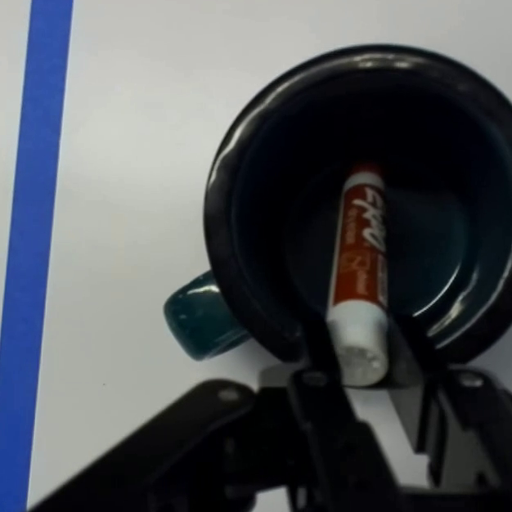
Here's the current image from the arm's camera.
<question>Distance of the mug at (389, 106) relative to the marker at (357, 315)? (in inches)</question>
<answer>2.9 in</answer>
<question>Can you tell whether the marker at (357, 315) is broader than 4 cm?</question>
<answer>No</answer>
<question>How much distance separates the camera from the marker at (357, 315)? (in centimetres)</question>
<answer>16.8 cm</answer>
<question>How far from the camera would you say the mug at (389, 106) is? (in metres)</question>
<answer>0.197 m</answer>
